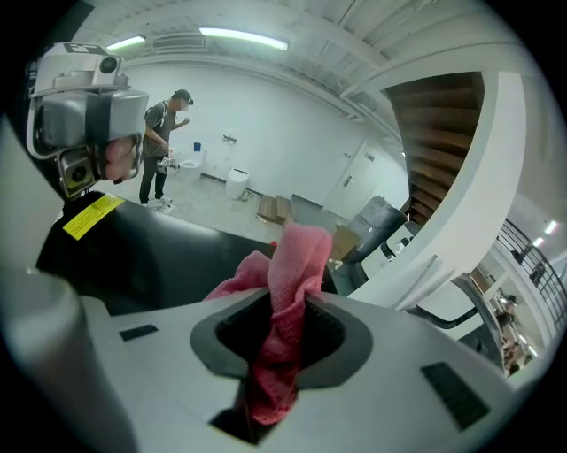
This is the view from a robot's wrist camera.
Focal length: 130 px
Prompt: How far does point (342, 184) lie from the point of view of this shot? Use metres. Tell me briefly.
Response: Somewhere near 3.14m.

Prompt: Judging from the image, how far is point (232, 189) from the pink cloth @ (297, 257)? Use metres. Tell me briefly.
Response: approx 2.77m

Prompt: Estimate how far from the lens the pink cloth @ (297, 257) is. Use metres. Answer in a sentence.
Response: The camera is 0.10m from the pink cloth @ (297, 257).

